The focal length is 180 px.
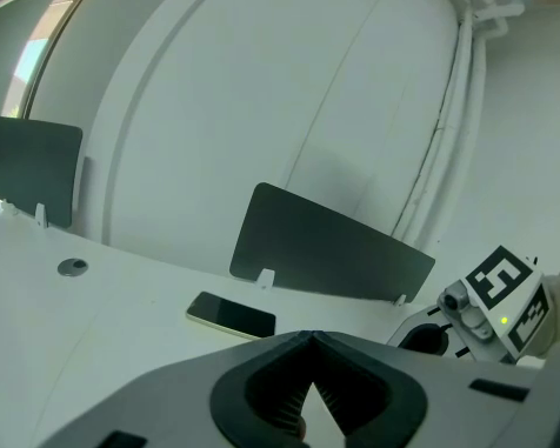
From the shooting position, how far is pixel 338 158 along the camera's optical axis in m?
0.530

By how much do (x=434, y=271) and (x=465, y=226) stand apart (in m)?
0.283

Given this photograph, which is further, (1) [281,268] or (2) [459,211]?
(2) [459,211]

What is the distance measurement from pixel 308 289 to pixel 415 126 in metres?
0.778

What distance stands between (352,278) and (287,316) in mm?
273

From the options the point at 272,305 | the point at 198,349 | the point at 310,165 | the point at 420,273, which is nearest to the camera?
the point at 198,349

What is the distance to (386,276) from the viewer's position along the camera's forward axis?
0.556 metres

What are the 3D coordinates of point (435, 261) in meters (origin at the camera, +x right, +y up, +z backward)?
(0.754, -0.165, -0.648)

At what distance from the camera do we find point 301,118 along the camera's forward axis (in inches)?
18.72

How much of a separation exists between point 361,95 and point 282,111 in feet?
0.923

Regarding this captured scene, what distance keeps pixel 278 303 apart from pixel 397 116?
762 millimetres

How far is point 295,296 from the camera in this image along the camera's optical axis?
0.452 m

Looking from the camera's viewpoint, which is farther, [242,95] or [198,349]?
[242,95]

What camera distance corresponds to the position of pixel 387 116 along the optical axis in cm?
53.2

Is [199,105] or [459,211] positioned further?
[459,211]

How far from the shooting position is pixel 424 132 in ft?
1.930

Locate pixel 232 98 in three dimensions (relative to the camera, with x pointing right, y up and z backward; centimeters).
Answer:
(-13.2, 32.9, -42.6)

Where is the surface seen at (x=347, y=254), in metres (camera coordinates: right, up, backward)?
(0.198, -0.088, -0.488)

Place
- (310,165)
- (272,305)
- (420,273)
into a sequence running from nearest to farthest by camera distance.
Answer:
(272,305) → (310,165) → (420,273)

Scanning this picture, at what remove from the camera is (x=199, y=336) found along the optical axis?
241mm

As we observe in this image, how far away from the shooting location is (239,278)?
44.2 centimetres

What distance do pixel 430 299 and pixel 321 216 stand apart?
31.93 inches

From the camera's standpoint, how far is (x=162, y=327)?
9.10 inches
